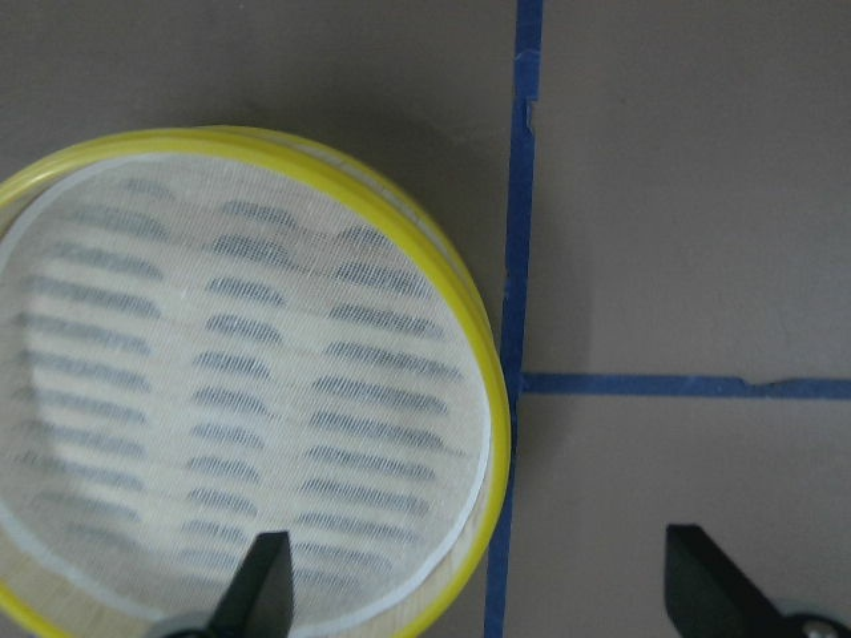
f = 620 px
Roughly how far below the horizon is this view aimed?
74°
